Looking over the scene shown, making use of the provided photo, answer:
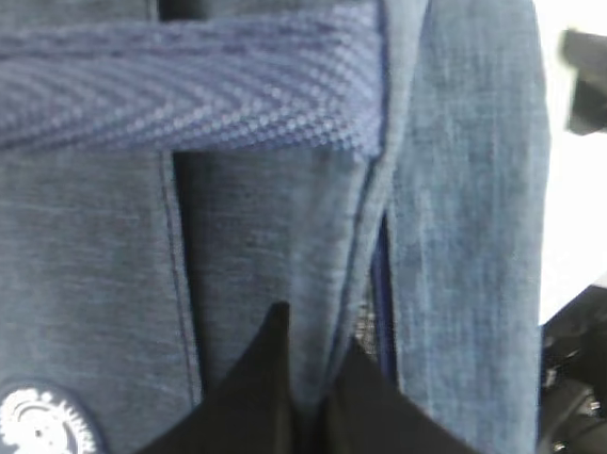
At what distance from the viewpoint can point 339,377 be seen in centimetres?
8.7

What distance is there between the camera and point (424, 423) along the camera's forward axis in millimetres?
75

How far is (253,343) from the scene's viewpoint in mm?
100

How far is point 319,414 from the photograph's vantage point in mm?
84

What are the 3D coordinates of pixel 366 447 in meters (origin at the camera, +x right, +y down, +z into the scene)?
(0.008, 0.028, 0.067)

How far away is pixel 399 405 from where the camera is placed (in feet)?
0.263

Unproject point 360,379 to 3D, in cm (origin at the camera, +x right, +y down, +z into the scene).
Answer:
(0.9, 2.5, 8.6)

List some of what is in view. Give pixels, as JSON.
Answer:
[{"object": "round white logo", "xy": [47, 438]}]

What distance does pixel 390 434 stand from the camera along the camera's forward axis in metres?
0.070

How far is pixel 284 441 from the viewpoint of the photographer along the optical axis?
7.0 centimetres

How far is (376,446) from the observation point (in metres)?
0.067
